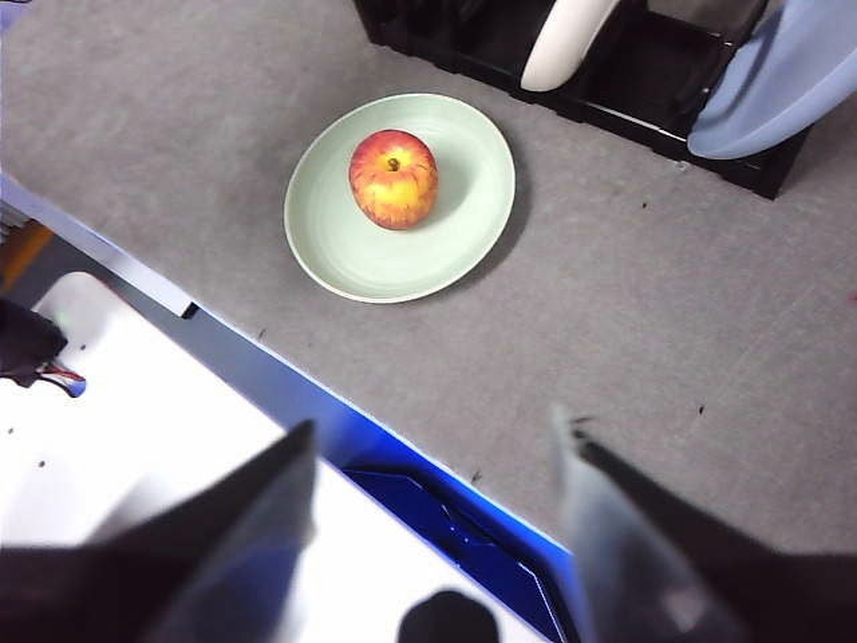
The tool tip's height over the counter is 31 cm.
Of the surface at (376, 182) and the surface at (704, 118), the surface at (704, 118) is lower.
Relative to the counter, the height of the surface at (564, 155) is 0 cm.
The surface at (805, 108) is 13 cm above the counter.
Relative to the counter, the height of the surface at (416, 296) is 2 cm.
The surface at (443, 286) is 2 cm above the counter.
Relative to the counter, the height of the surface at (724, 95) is 2 cm.
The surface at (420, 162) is 6 cm above the counter.
